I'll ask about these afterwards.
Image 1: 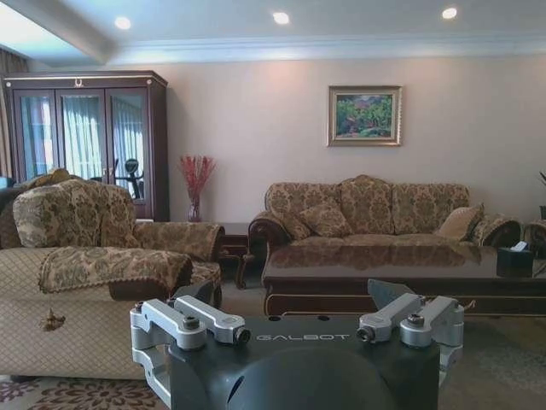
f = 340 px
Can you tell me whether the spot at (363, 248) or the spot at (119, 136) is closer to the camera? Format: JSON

{"estimate": "spot at (363, 248)"}

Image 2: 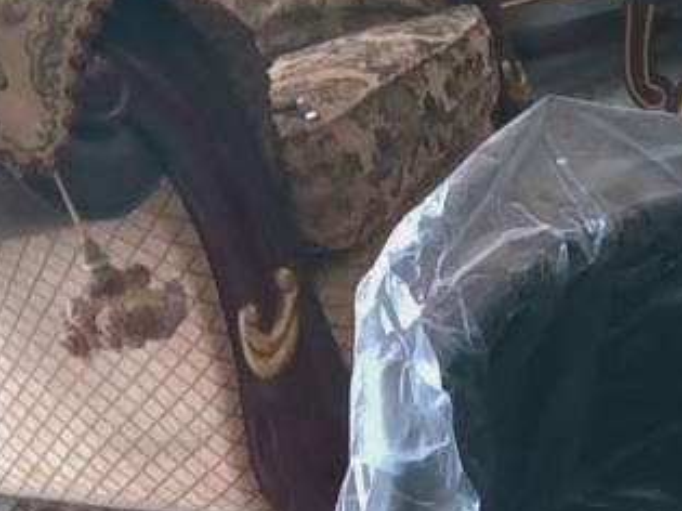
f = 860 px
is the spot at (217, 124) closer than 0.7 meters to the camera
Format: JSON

{"estimate": false}

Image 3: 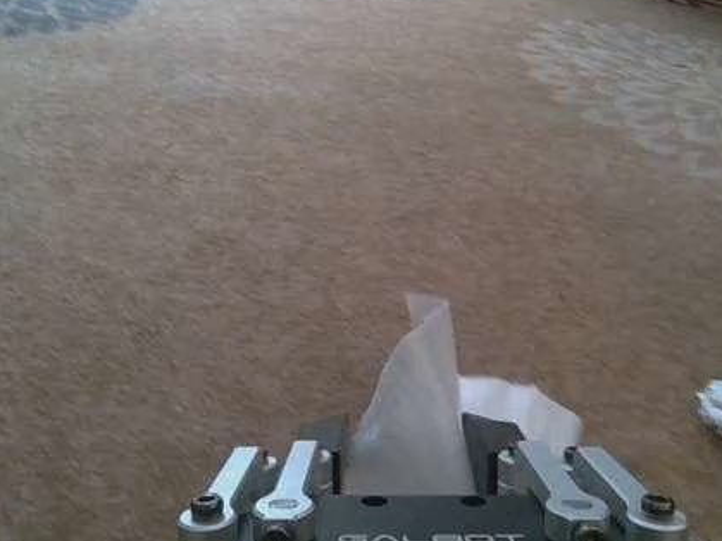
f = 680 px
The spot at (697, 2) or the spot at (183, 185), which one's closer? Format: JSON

{"estimate": "spot at (183, 185)"}

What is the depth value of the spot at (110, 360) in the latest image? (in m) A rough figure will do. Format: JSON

{"estimate_m": 0.3}

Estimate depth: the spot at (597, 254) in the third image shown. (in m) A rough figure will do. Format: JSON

{"estimate_m": 0.4}

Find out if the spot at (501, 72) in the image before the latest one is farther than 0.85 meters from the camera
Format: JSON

{"estimate": true}

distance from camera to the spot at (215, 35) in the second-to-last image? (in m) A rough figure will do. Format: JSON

{"estimate_m": 0.9}

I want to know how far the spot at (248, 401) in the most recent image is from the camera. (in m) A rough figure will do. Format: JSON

{"estimate_m": 0.3}

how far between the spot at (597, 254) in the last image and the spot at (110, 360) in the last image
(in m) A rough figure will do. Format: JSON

{"estimate_m": 0.3}

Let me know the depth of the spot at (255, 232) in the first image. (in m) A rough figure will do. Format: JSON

{"estimate_m": 3.0}

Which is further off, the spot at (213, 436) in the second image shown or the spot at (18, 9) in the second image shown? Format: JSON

{"estimate": "spot at (213, 436) in the second image shown"}

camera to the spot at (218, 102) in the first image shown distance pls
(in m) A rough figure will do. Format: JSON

{"estimate_m": 3.8}

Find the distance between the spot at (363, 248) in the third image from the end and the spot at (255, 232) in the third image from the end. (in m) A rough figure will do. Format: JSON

{"estimate_m": 1.0}

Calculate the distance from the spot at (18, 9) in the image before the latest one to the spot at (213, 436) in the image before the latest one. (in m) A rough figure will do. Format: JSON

{"estimate_m": 0.5}

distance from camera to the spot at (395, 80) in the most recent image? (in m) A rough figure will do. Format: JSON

{"estimate_m": 0.6}

